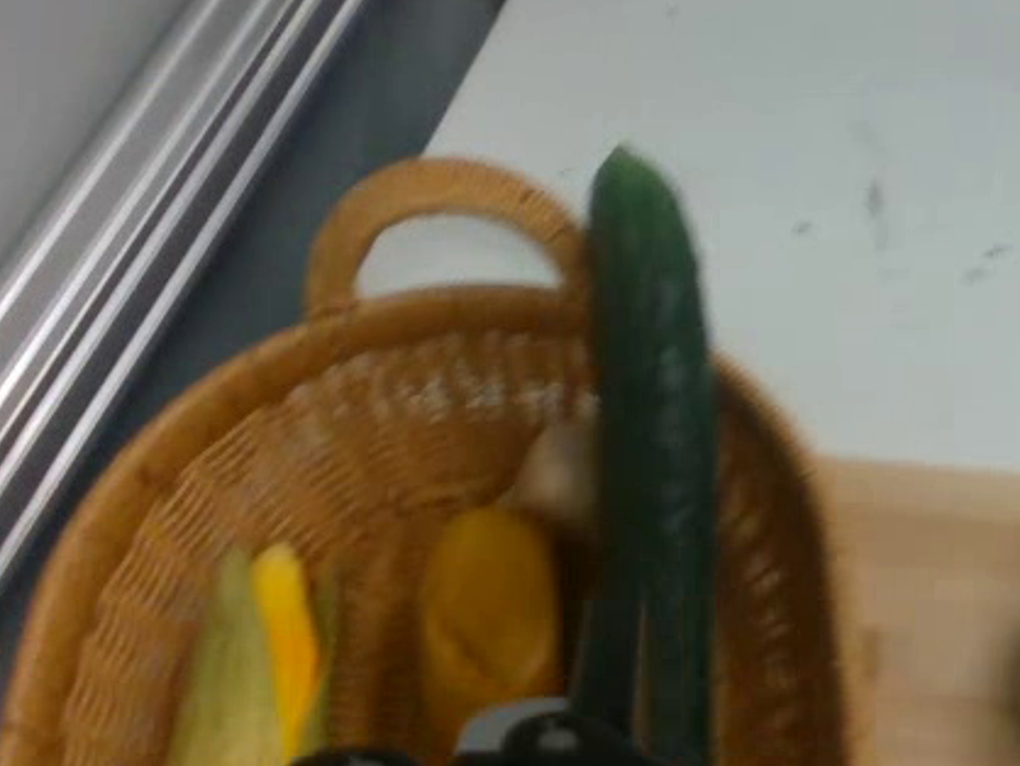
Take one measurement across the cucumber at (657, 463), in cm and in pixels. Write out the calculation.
True size ≈ 3.7 cm
Edges: (599, 466), (716, 462)
Size in the image = √((716 - 599)² + (466 - 462)²) = 117 px
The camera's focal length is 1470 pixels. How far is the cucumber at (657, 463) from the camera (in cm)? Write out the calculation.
Distance = focal length × true size / size in the image = 1470 × 3.7 / 117 = 46.5 cm
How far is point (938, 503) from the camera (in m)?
0.55
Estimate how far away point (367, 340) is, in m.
0.53
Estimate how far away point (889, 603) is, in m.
0.53
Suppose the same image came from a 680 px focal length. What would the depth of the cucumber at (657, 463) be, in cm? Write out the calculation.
Distance = focal length × true size / size in the image = 680 × 3.7 / 117 = 21.5 cm
